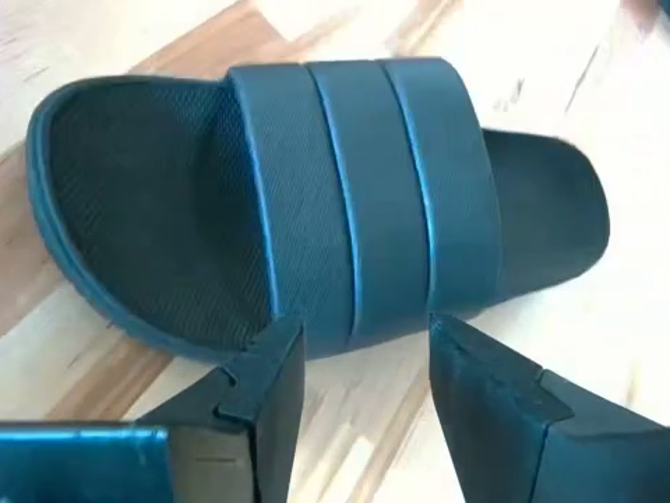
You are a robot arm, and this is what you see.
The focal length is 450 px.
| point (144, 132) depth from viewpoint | 15 centimeters |
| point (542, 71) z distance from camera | 31 centimeters |
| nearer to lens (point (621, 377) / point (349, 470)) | point (349, 470) |
